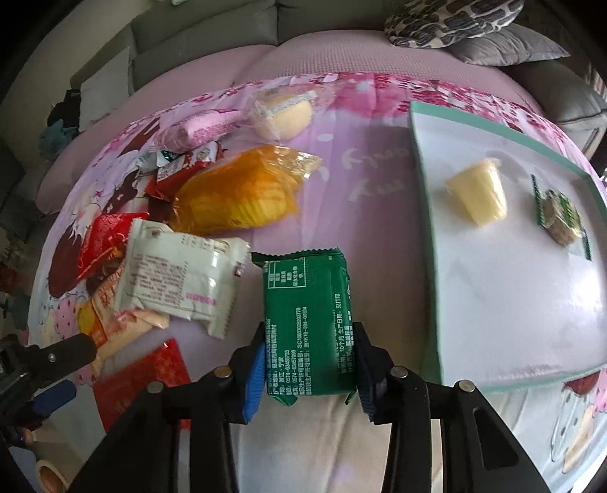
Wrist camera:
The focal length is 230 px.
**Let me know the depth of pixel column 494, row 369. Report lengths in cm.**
around 9.6 cm

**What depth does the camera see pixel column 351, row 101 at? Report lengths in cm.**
around 22.0 cm

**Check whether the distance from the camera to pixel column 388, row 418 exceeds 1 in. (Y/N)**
Y

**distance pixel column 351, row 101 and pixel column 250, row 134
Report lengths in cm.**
around 12.4 cm

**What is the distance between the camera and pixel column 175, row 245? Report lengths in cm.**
around 12.7 cm

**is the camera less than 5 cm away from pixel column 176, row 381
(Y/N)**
N

